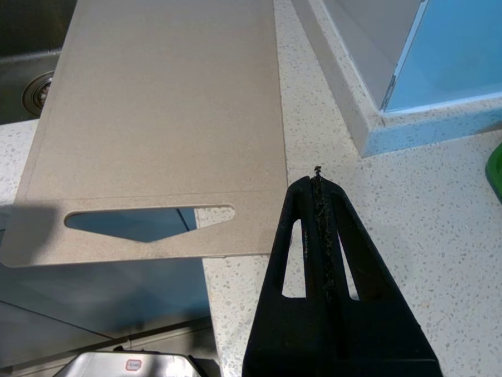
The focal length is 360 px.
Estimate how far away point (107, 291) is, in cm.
66.8
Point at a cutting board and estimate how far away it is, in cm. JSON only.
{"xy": [162, 111], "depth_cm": 38.2}
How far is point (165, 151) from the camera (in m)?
0.358
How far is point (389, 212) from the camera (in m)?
0.334
